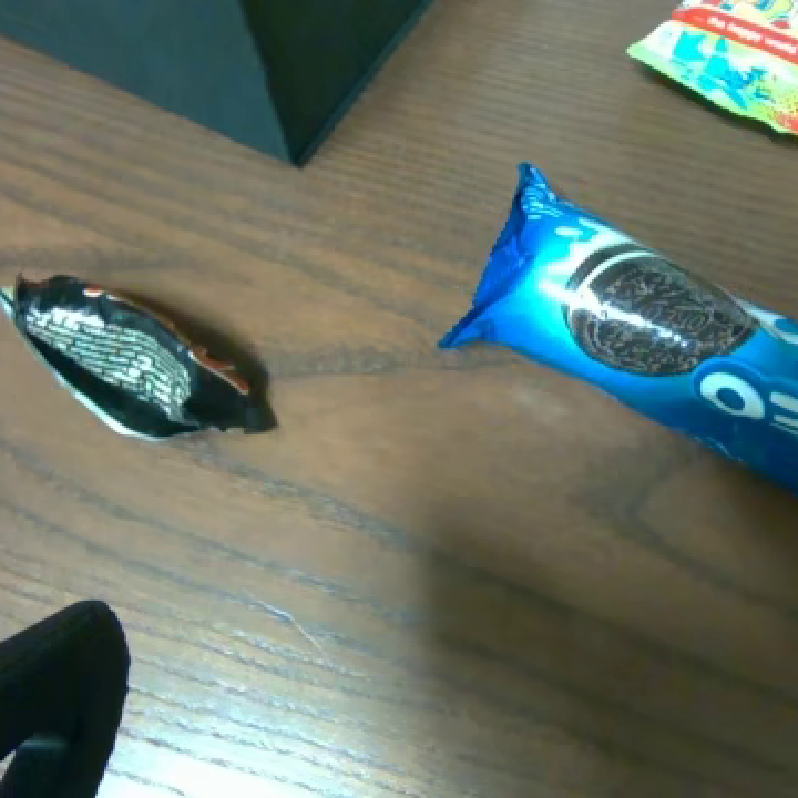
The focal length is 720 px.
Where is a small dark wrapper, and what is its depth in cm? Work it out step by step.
Location: (145, 377)
Edge pixels: (12, 288), (222, 429)
Size in the image = √((222 - 12)² + (429 - 288)²) = 253 px
Physical size ≈ 7.1 cm
Distance = focal length · physical size / size in the image = 720 · 7.1 / 253 = 20.2 cm
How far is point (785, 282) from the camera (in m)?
0.231
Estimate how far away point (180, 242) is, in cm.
23.6
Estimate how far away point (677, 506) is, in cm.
20.4
